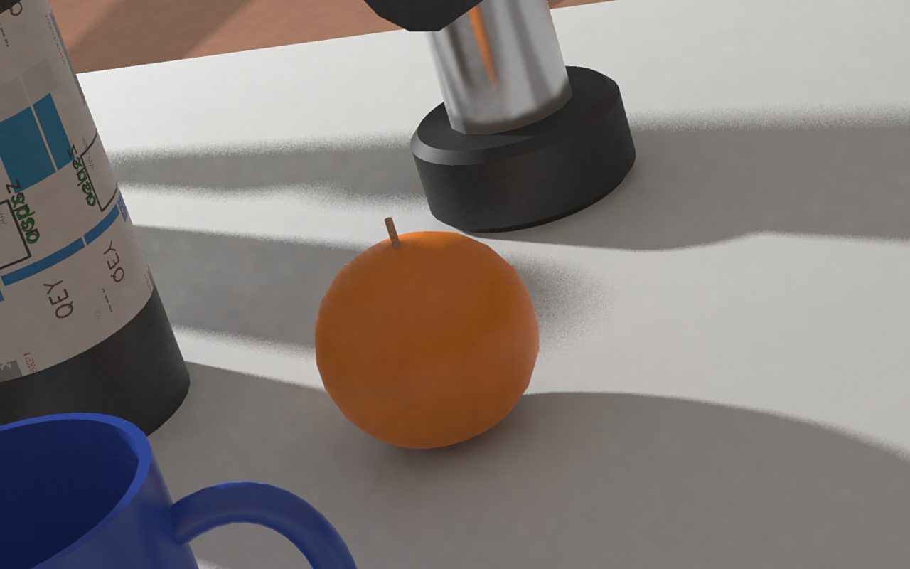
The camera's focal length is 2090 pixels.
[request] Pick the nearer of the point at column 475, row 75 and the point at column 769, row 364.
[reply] the point at column 769, row 364
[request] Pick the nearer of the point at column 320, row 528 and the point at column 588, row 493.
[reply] the point at column 320, row 528
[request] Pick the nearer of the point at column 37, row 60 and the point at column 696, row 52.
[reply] the point at column 37, row 60
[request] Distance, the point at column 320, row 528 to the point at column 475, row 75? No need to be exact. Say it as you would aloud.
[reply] thirty-two centimetres
